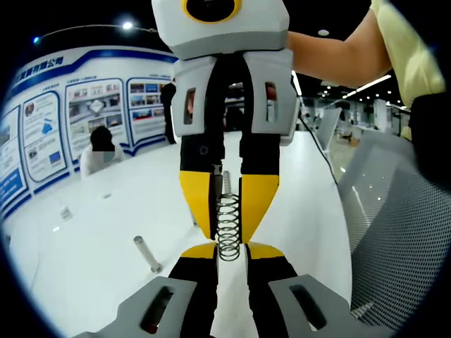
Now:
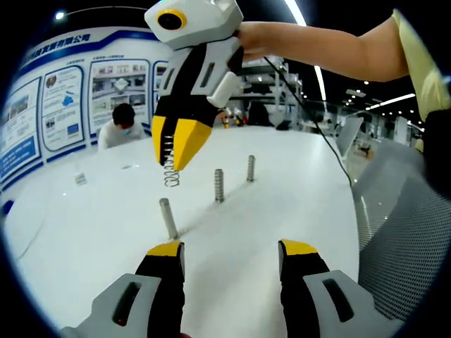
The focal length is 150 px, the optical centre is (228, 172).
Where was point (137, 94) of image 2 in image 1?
[114, 115]
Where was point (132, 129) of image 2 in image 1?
[111, 152]
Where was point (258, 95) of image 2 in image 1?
[233, 100]
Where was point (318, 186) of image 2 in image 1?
[301, 191]
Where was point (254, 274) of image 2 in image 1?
[239, 300]
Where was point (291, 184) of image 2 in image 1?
hidden
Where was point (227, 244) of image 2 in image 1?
hidden
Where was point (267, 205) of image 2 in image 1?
hidden
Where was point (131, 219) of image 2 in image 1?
[116, 253]
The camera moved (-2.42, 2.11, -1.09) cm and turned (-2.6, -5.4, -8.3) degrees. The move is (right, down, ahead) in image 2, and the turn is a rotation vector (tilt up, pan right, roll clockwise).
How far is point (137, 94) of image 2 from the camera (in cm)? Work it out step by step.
Same point in image 1: (114, 115)
Lens distortion: too large to triangulate
Depth ≈ 164.1 cm
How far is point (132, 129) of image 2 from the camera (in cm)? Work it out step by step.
Same point in image 1: (111, 152)
Lens distortion: too large to triangulate
Depth ≈ 109.1 cm
